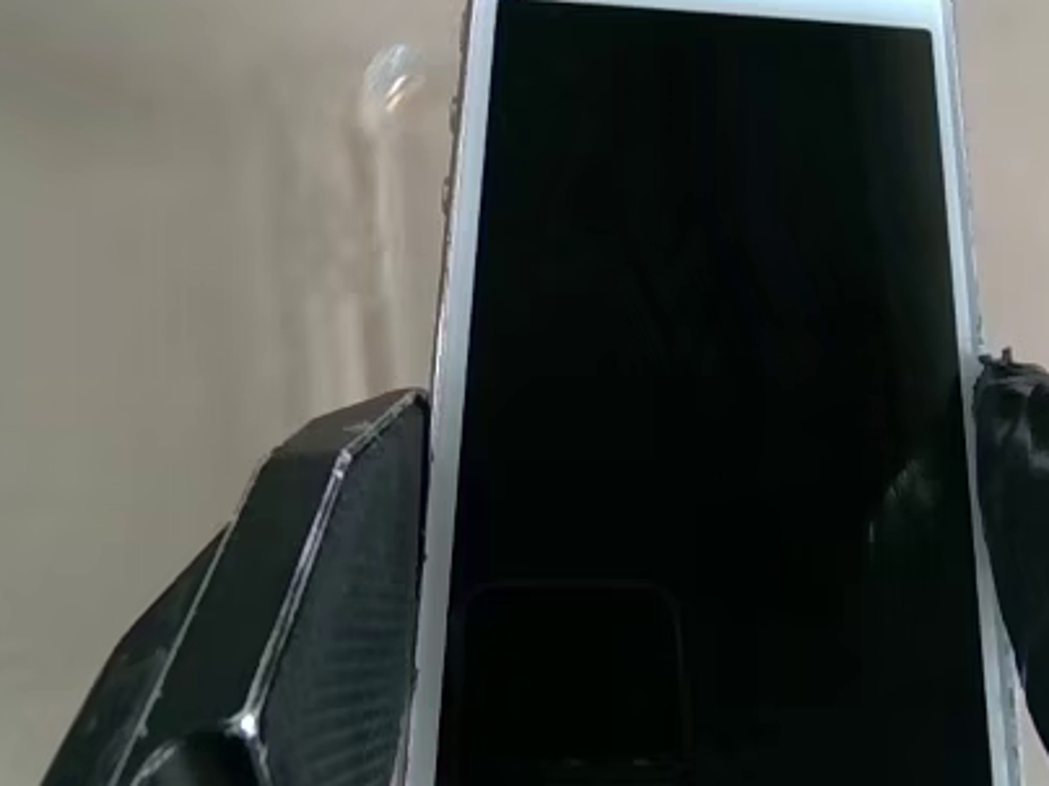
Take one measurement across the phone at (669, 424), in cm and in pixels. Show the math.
Physical size ≈ 5.2 cm
Endpoints: (434, 424), (969, 424)
Apparent size = 969 − 434 = 535 px
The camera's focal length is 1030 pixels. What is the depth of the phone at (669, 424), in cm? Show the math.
Distance from the camera = focal length × physical size ÷ apparent size = 1030 × 5.2 ÷ 535 = 10.0 cm
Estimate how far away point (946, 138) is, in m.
0.114
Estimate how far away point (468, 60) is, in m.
0.114
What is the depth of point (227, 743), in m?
0.058
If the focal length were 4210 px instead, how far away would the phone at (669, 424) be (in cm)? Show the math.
Distance from the camera = focal length × physical size ÷ apparent size = 4210 × 5.2 ÷ 535 = 40.9 cm
